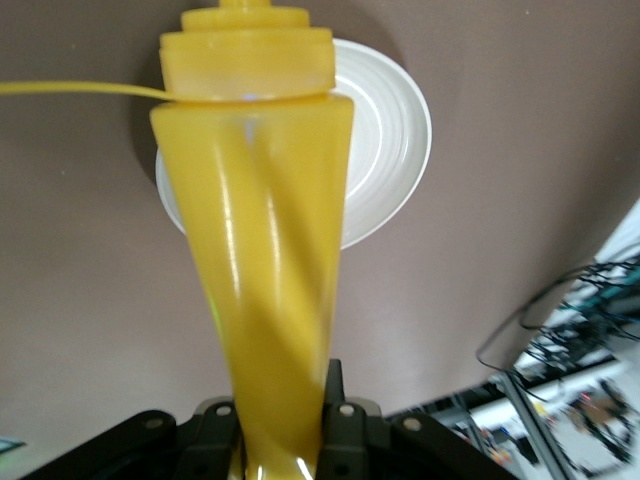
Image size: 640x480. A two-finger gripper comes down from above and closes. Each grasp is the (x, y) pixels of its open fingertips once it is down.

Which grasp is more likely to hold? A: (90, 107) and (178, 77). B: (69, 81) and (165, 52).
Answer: A

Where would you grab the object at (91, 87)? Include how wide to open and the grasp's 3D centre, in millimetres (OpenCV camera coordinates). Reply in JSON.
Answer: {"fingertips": [[48, 94], [199, 78]], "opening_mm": 82, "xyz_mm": [-114, -90, 223]}

